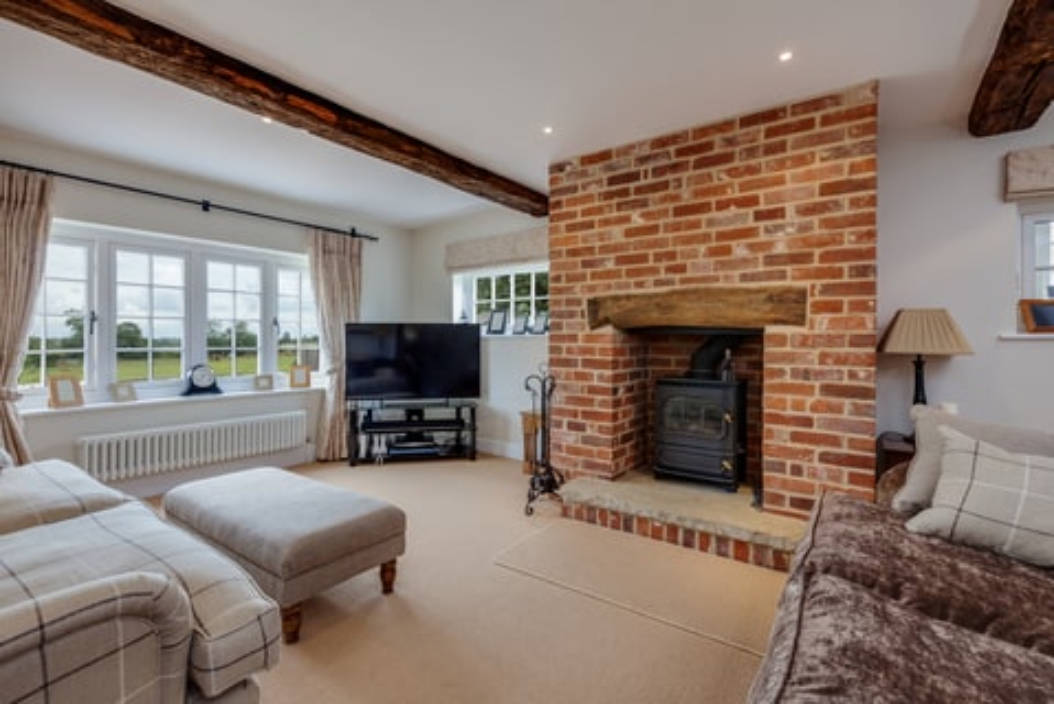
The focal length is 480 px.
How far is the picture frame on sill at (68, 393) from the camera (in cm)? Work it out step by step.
Endpoints: (48, 391), (82, 392)
Actual size: about 22.0 cm
Apparent size = sqrt((82 - 48)^2 + (392 - 391)^2) = 34 px
Depth = focal length * actual size / apparent size = 480 * 22.0 / 34 = 310.6 cm
